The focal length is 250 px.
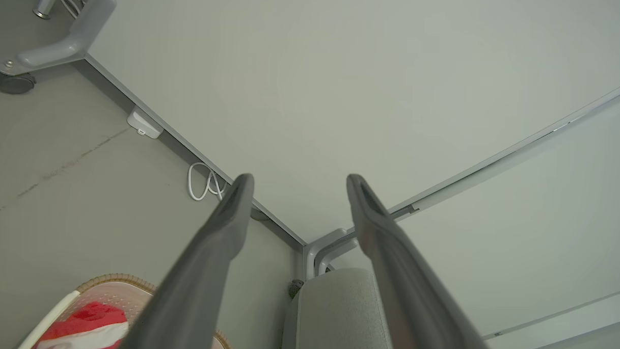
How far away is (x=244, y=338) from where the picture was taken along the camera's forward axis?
0.659m

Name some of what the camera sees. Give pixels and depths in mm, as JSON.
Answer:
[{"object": "seat", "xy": [340, 309], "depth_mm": 625}, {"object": "basket", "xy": [110, 283], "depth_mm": 355}]

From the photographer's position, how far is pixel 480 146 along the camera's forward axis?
74.0 cm

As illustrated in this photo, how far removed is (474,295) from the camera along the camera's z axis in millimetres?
1163

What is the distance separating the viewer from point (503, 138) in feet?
2.371

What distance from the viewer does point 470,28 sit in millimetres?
563

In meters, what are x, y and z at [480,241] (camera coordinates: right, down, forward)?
(0.662, 0.259, 0.962)

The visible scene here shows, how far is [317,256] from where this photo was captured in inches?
40.75

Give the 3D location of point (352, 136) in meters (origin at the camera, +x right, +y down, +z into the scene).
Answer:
(0.125, -0.113, 0.729)

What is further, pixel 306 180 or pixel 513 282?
pixel 513 282

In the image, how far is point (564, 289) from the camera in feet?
3.695

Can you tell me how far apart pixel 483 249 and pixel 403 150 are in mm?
599

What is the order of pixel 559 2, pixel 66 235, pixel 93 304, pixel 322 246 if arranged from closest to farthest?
1. pixel 93 304
2. pixel 66 235
3. pixel 559 2
4. pixel 322 246

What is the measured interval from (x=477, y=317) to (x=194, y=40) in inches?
65.99

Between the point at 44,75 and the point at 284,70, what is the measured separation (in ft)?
1.919

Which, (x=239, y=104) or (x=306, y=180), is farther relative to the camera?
(x=306, y=180)

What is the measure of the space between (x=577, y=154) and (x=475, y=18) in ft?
1.867

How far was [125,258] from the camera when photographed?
20.65 inches
